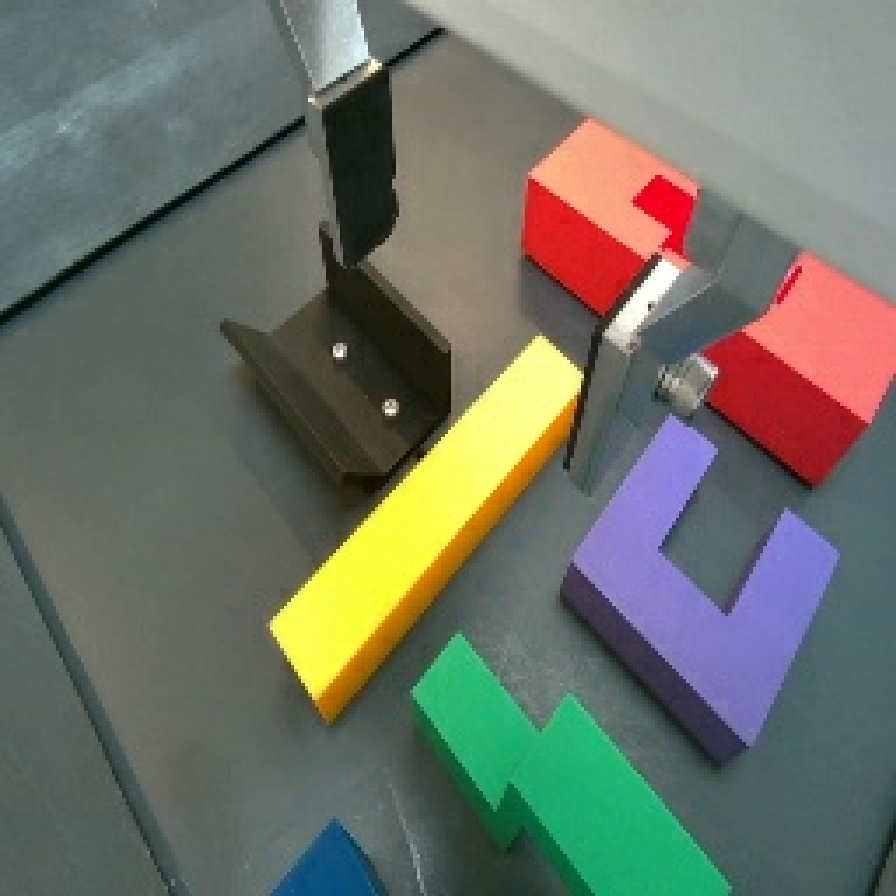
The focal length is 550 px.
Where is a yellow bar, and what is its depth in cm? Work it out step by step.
Pixel: (362, 603)
Edge pixels: (396, 492), (468, 558)
Apparent size = sqrt((468 - 396)**2 + (558 - 492)**2) = 98 px
Real size ~ 4.9 cm
Distance = focal length * real size / apparent size = 550 * 4.9 / 98 = 27.5 cm
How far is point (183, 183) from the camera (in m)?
0.44
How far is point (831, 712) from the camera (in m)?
0.27
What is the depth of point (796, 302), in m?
0.32
